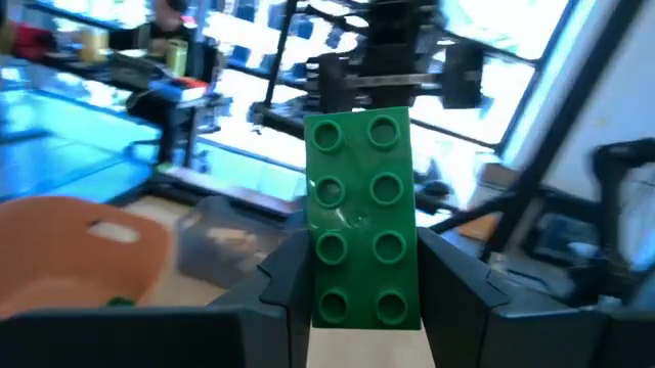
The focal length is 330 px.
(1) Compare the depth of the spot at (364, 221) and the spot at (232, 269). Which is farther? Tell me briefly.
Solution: That's the spot at (232, 269).
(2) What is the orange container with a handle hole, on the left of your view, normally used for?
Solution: It is normally used for holding or carrying things.
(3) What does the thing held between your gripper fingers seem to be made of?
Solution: Shiny plastic
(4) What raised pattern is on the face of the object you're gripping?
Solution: Two columns of round, hollow-looking studs
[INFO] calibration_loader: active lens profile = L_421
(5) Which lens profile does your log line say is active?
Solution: The active lens profile is L_421.
